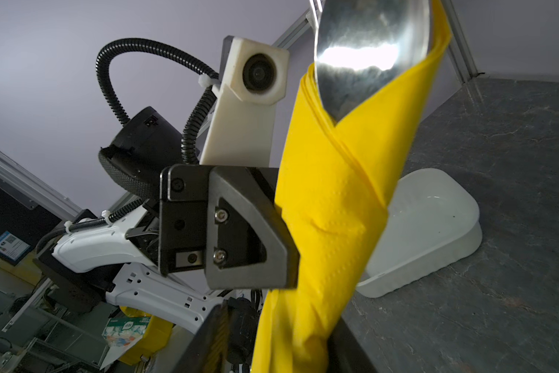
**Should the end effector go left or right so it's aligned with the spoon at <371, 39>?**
right

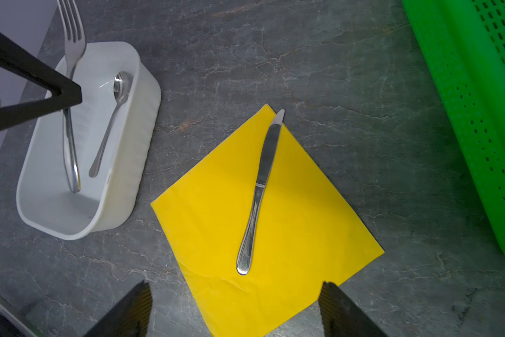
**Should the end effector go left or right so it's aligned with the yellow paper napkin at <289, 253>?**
right

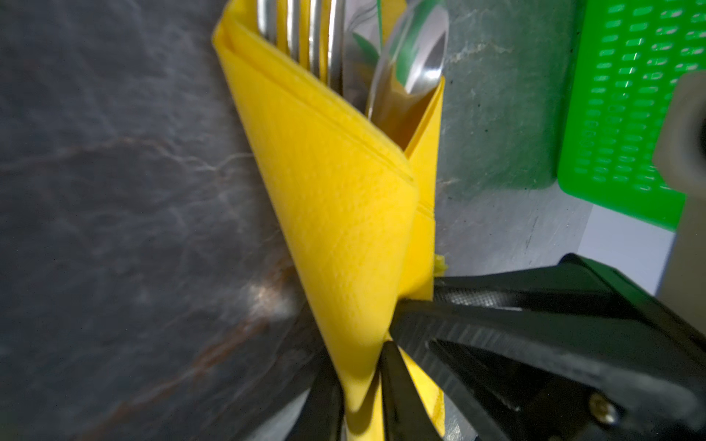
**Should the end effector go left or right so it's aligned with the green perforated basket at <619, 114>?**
right

